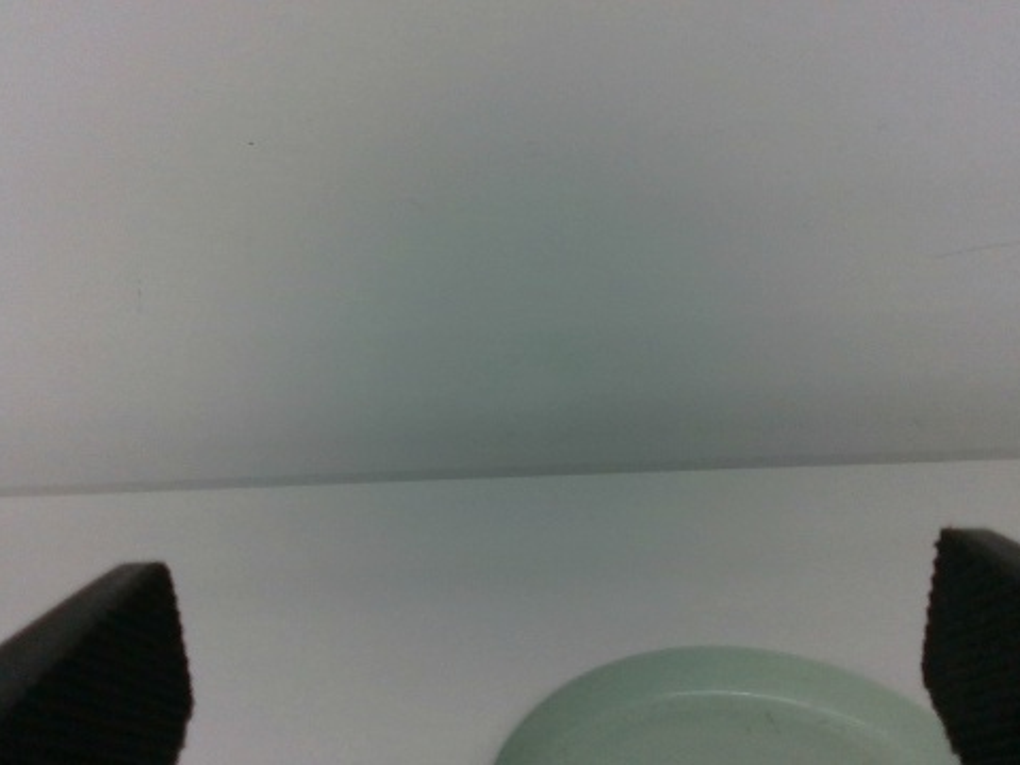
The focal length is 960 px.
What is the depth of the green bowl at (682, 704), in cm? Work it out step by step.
Real span ≈ 15.6 cm
Opposite edges: (539, 706), (918, 706)
Apparent span = 918 - 539 = 379 px
Distance from the camera = focal length × real span / apparent span = 960 × 15.6 / 379 = 39.5 cm
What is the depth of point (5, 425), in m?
0.67
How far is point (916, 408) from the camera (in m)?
0.69
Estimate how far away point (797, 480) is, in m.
0.60
